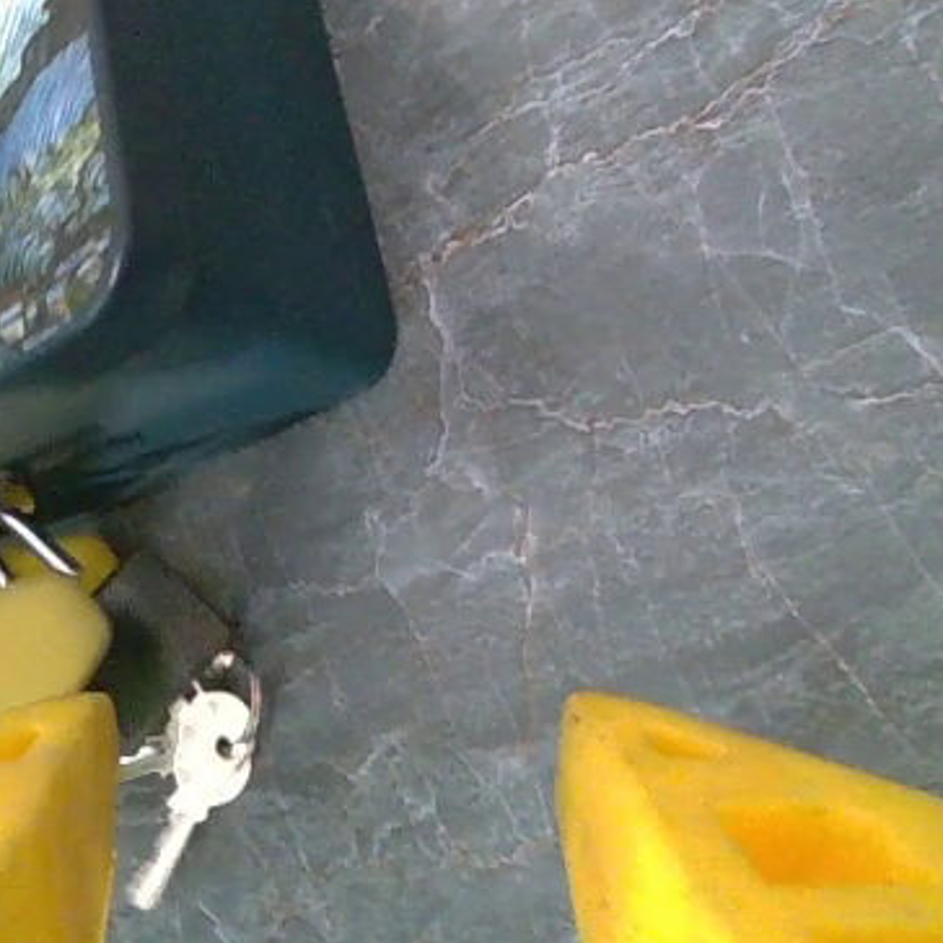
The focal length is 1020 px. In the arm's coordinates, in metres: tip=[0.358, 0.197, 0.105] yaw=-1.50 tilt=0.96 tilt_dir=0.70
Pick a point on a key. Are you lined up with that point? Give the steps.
Key: pixel (213, 726)
Where the gripper would land, going straight down: (696, 699)
Offset right in the picture ≈ -0.097 m
Offset up in the picture ≈ -0.008 m
Picture right, in the arm's axes = (cos(yaw), sin(yaw)) = (cos(-1.50), sin(-1.50)) = (0.071, -0.997)
Picture up, in the arm's axes = (-sin(yaw), cos(yaw)) = (0.997, 0.071)
Move = offset right · picture right + offset up · picture up = -0.097 · (0.071, -0.997) + (-0.008) · (0.997, 0.071) = (-0.015, 0.096) m
New position = tip + move = (0.358, 0.197) + (-0.015, 0.096) = (0.343, 0.293) m
Distance to move = √((-0.015)² + 0.096²) = 0.097 m
Lined up (within 0.02 m)? 0.097 ≥ 0.02, so no
